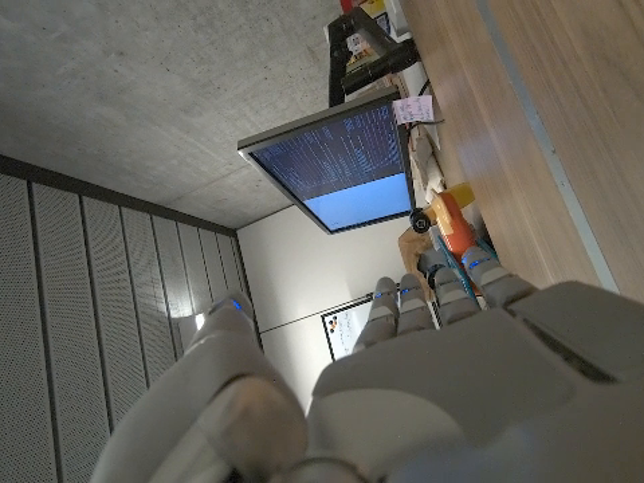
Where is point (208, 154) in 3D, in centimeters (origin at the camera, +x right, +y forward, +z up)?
(-59.8, 166.2, 42.2)

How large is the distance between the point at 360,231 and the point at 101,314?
1.63m

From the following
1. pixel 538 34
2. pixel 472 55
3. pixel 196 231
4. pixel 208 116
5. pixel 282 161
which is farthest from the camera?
pixel 196 231

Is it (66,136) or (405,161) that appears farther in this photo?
(66,136)

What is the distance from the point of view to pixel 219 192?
2.02 m

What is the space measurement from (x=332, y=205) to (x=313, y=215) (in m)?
0.08

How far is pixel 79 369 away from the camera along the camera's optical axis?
1.26 metres

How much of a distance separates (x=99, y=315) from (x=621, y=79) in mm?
1762

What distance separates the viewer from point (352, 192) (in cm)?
90.0

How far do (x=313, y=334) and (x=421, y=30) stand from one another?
81.49 inches

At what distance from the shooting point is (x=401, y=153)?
0.76m

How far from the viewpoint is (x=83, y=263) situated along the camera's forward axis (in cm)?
143.8

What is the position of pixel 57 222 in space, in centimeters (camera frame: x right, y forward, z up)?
(-116.2, 140.5, 7.5)

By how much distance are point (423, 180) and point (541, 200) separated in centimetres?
77.2

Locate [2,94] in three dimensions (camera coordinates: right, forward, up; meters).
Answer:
(-1.068, 1.103, 0.450)

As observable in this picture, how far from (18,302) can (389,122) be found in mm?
1443

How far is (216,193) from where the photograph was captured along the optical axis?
2032mm

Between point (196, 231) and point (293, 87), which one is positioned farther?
point (196, 231)

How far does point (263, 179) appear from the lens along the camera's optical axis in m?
2.02

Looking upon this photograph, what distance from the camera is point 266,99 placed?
55.91 inches

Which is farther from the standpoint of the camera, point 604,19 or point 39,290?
point 39,290

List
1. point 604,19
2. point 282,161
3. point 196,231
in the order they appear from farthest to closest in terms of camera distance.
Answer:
point 196,231, point 282,161, point 604,19

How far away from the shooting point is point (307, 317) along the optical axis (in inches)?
91.85
